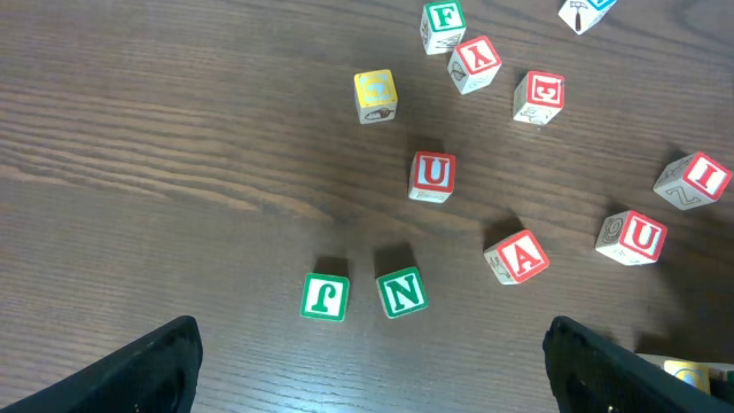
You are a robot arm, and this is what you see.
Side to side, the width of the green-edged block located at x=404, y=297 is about 3.0 centimeters.
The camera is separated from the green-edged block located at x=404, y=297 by 25.6 centimeters.
